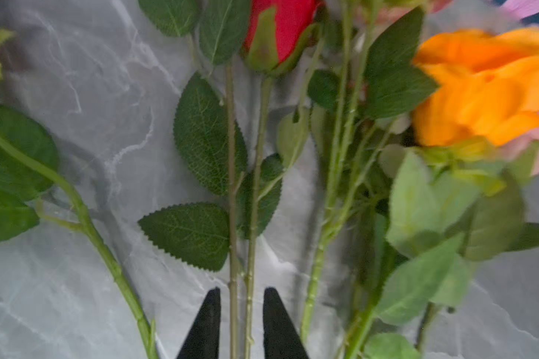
Trimming the image upward from its lower edge, which of the red rosebud or the blurred orange rose seen at 487,91 is the last to be trimmed off?
[1] the blurred orange rose
[2] the red rosebud
2
In a y-up frame laid over the photo, is the y component of the offset vector from the red rosebud toward the blurred orange rose seen at 487,91 positive or negative?
[1] positive
[2] negative
2
Suppose the red rosebud leans over sideways onto the blurred orange rose seen at 487,91. Which side of the red rosebud should be propped, right or left, camera's view?
[1] right
[2] left
1
If you subtract the horizontal image position of the red rosebud from that of the blurred orange rose seen at 487,91, measured from the left edge, is the result positive?
[1] no
[2] yes
2
